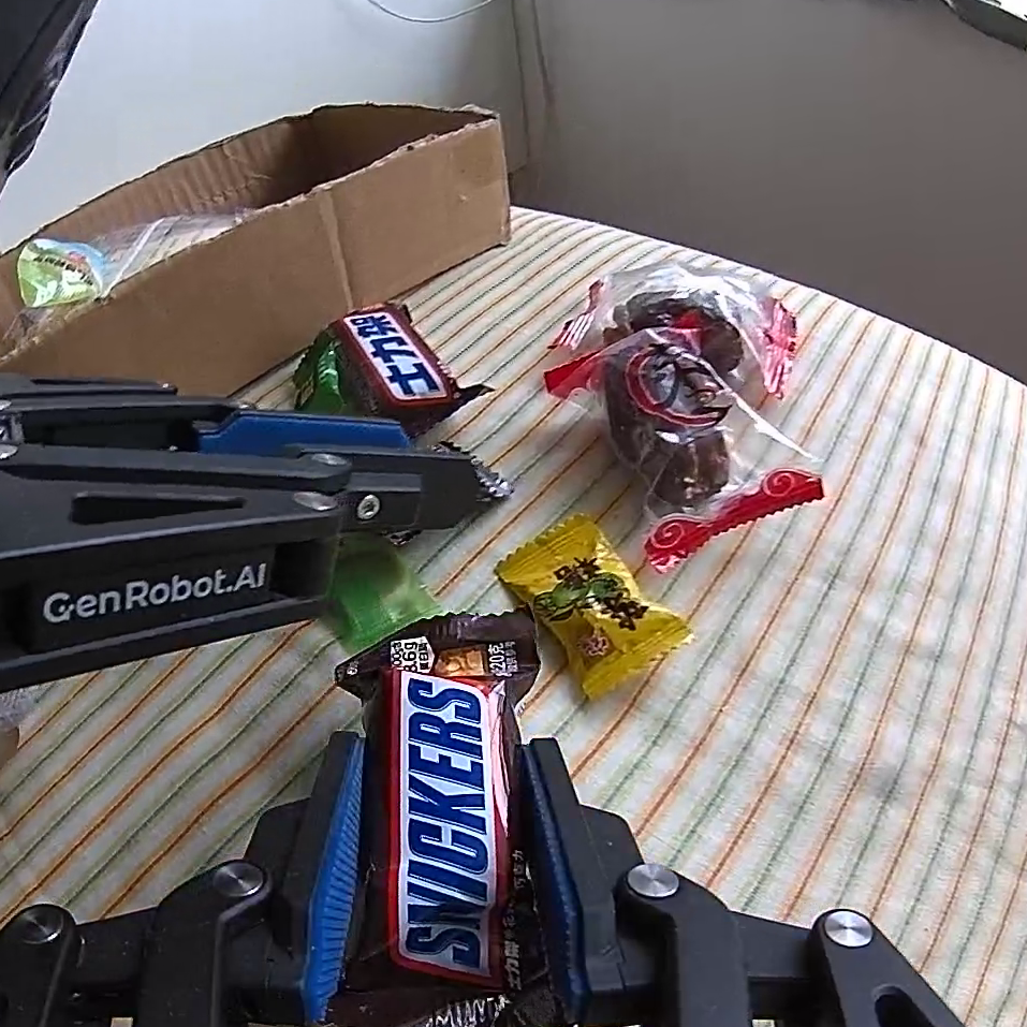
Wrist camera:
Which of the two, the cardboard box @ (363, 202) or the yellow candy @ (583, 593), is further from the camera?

the cardboard box

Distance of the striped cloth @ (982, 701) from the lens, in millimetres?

about 126 millimetres

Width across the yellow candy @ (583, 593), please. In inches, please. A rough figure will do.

about 1 inch

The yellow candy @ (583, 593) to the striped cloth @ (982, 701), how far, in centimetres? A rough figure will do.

about 11 centimetres

